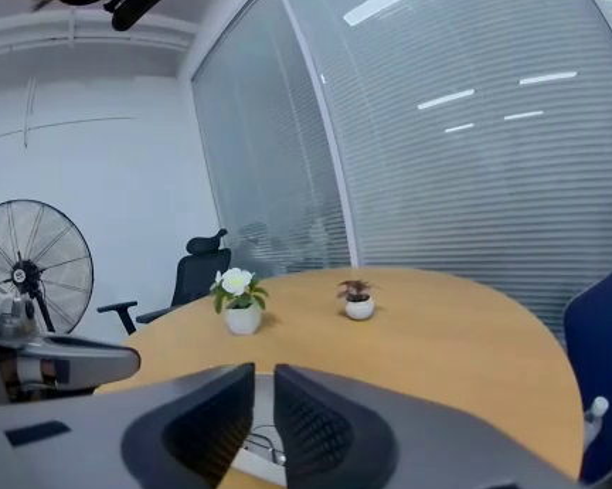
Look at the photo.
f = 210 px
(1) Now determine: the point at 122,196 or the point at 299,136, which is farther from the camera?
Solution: The point at 122,196.
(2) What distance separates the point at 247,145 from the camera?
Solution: 1188 millimetres.
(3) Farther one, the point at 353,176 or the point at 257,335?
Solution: The point at 353,176.
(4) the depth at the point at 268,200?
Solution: 1184 millimetres.
